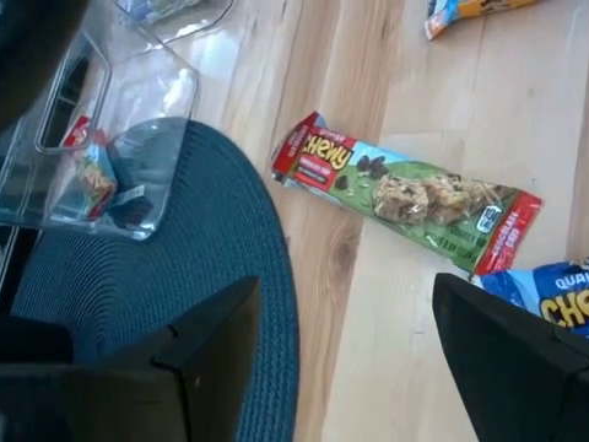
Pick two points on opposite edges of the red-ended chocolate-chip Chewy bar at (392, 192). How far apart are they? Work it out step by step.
Physical size ≈ 13.0 cm
Endpoints: (276, 149), (521, 240)
Size in pixels = sqrt((521 - 276)^2 + (240 - 149)^2) = 261 px
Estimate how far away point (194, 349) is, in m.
0.07
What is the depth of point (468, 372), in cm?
8.7
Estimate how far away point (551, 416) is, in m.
0.06
